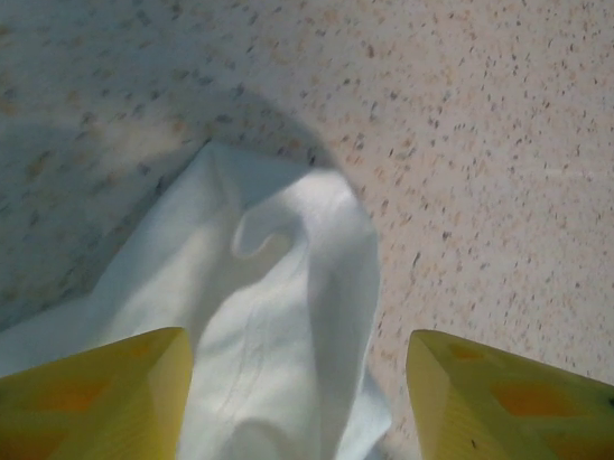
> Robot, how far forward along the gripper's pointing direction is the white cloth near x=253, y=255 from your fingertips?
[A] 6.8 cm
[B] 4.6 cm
B
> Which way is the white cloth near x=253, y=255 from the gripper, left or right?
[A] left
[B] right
A
